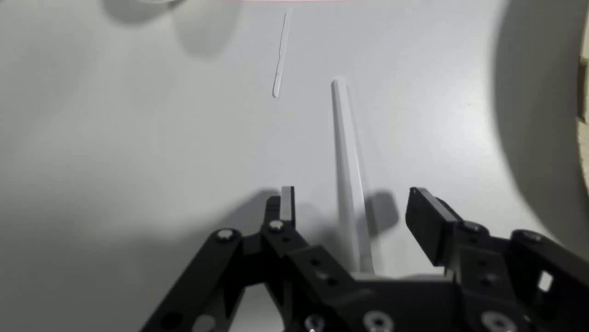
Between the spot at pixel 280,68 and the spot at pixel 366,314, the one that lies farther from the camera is the spot at pixel 280,68.
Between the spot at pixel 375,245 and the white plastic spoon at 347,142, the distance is 5.8 centimetres.
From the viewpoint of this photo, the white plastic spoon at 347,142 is 17.3 centimetres away.
